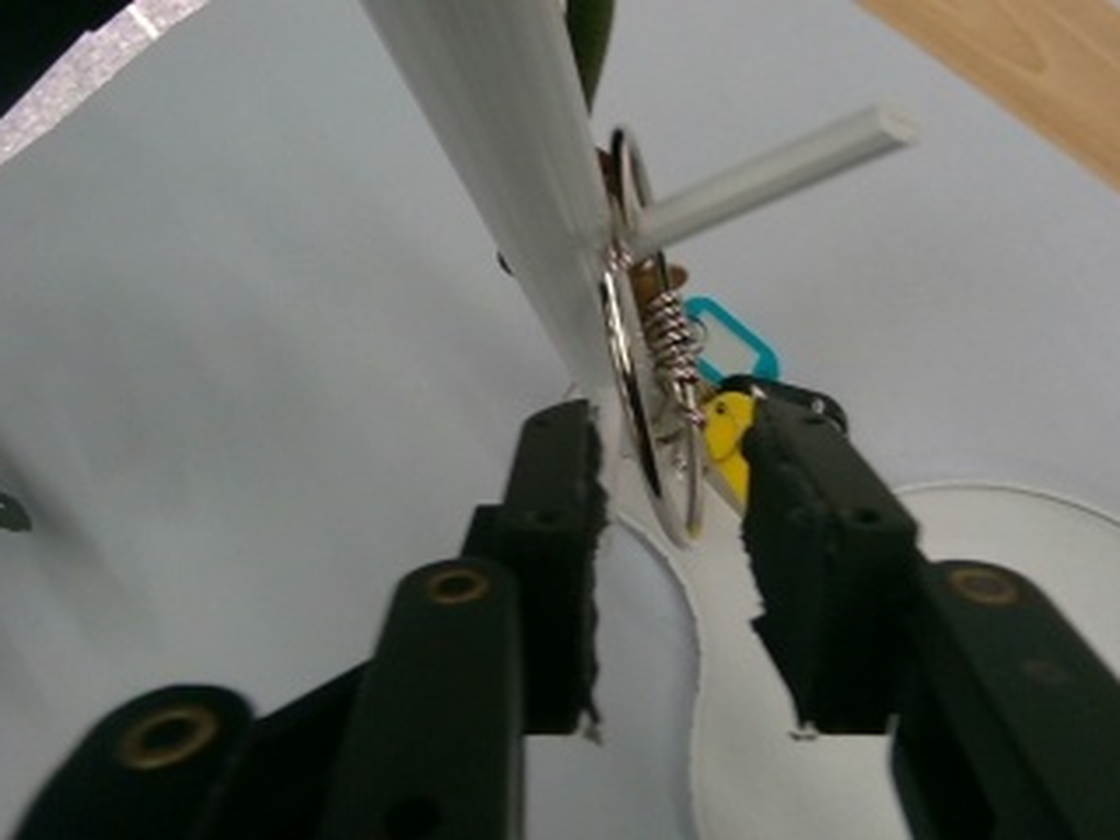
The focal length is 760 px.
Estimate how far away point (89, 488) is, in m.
0.294
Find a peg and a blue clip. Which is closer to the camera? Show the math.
Peg: at (775, 166), depth ≈ 11.2 cm
Blue clip: at (726, 330), depth ≈ 27.0 cm
Comparison: 11.2 < 27.0
Closer: peg
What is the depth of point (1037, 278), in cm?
26.0
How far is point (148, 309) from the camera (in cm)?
31.2
